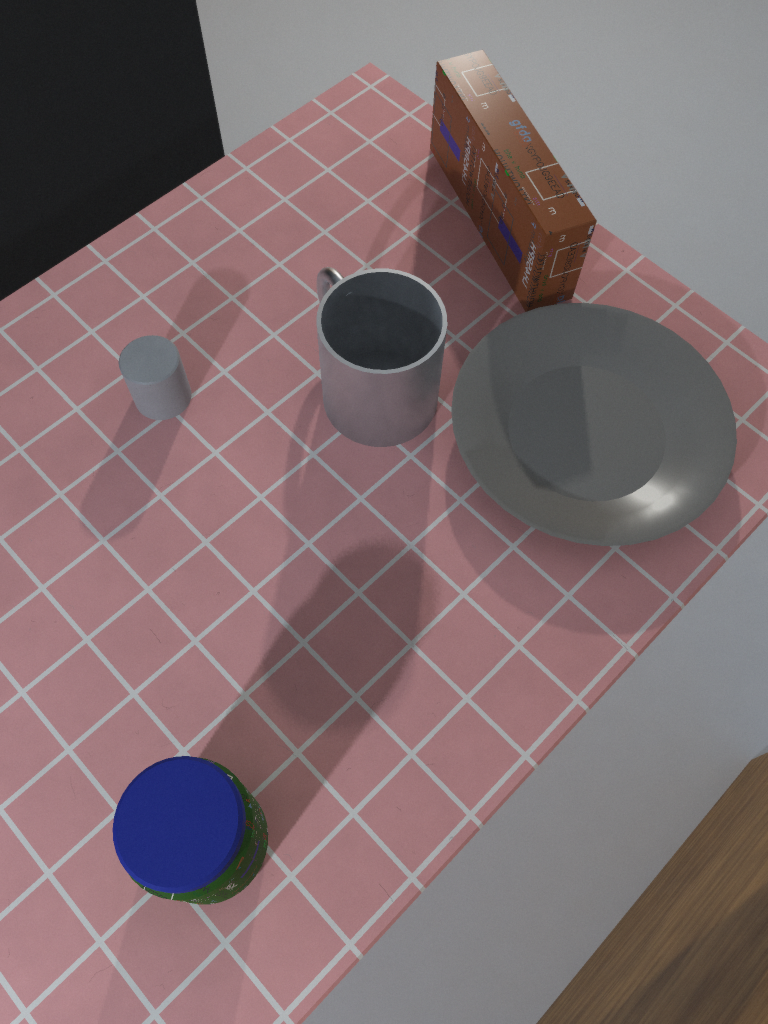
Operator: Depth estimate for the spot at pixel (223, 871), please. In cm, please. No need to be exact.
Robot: About 42 cm
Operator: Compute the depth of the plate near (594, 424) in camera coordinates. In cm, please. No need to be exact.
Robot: About 63 cm
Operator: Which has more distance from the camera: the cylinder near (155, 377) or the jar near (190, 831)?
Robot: The cylinder
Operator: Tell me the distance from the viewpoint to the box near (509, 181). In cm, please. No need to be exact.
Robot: About 63 cm
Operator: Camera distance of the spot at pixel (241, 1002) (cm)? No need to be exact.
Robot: About 47 cm
